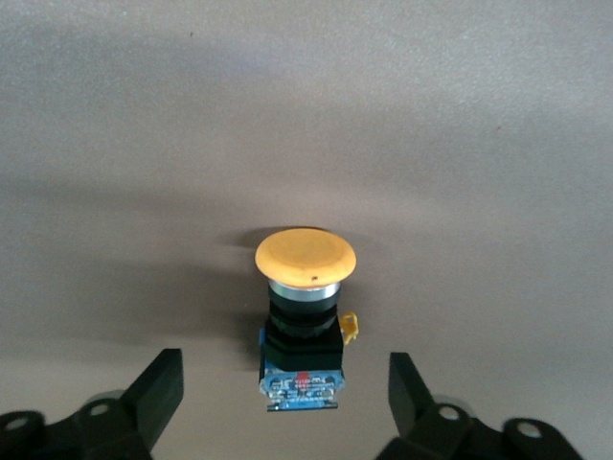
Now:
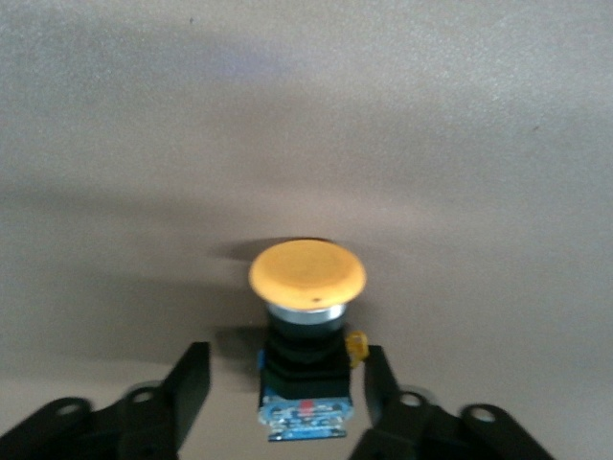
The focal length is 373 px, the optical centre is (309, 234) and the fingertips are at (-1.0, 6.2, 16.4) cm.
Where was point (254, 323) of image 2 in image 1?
[250, 308]
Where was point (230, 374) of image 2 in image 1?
[232, 353]
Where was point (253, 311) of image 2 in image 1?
[249, 297]
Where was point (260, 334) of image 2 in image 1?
[258, 317]
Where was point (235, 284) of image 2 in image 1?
[233, 269]
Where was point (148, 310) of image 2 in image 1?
[153, 294]
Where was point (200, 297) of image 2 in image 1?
[202, 282]
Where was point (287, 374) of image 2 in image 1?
[286, 348]
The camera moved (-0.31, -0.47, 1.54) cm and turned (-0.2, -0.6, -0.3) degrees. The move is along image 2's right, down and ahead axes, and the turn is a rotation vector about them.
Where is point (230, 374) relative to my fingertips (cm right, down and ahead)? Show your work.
Match in image 1: (232, 353)
Lens distortion: small
With the camera's turn undone = (232, 353) rotated by (0.2, 0.6, 0.3) degrees = (236, 351)
Disparity in y = 351 - 374 = -23 px
Pixels from centre = 351 - 234 = 117 px
Depth = (focal length * move down - pixels from centre * move ahead) / disparity = (373 * (-0.47) - 117 * 1.54) / (-23) = (-175.31 - 180.18) / (-23) = -355.49 / (-23) = 15.5 cm
Right of the camera = (x - centre x) * depth / focal length = (230 - 309) * 15.5 / 373 = -3.3 cm
Down from the camera = (y - centre y) * depth / focal length = (374 - 234) * 15.5 / 373 = 5.8 cm
Offset = (right, down, depth) - fingertips = (-3.3, 5.8, 15.5) - (-1.0, 6.2, 16.4) = (-2.3, -0.4, -0.9) cm
Between the fingers? maybe
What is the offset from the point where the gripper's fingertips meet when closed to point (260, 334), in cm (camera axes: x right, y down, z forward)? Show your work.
Match in image 1: (258, 317)
Lens distortion: small
With the camera's turn undone = (258, 317) rotated by (0.2, 0.6, 0.3) degrees = (262, 315)
Disparity in y = 315 - 334 = -19 px
Pixels from centre = 315 - 234 = 81 px
Depth = (focal length * move down - pixels from centre * move ahead) / disparity = (373 * (-0.47) - 81 * 1.54) / (-19) = (-175.31 - 124.74) / (-19) = -300.05 / (-19) = 15.8 cm
Right of the camera = (x - centre x) * depth / focal length = (260 - 309) * 15.8 / 373 = -2.1 cm
Down from the camera = (y - centre y) * depth / focal length = (334 - 234) * 15.8 / 373 = 4.2 cm
Offset = (right, down, depth) - fingertips = (-2.1, 4.2, 15.8) - (-1.0, 6.2, 16.4) = (-1.1, -2.0, -0.6) cm
Between the fingers? no
